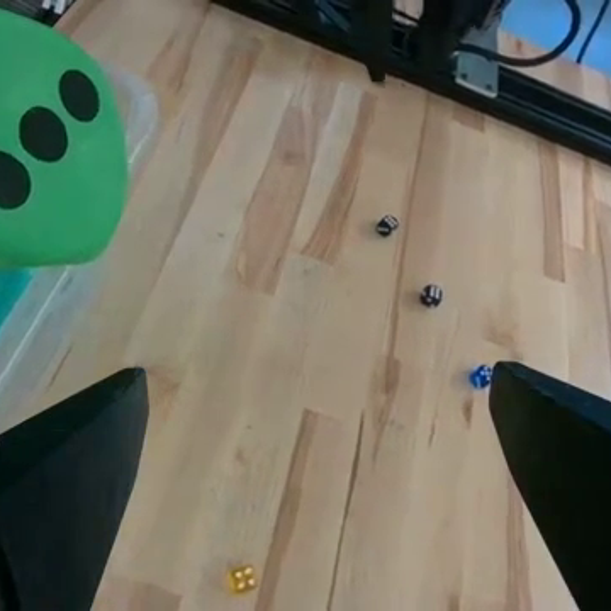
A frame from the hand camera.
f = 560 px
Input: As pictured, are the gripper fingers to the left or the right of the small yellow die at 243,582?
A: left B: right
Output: B
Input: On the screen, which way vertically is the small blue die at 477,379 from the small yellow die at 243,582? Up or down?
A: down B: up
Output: B
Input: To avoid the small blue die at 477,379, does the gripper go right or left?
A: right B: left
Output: B
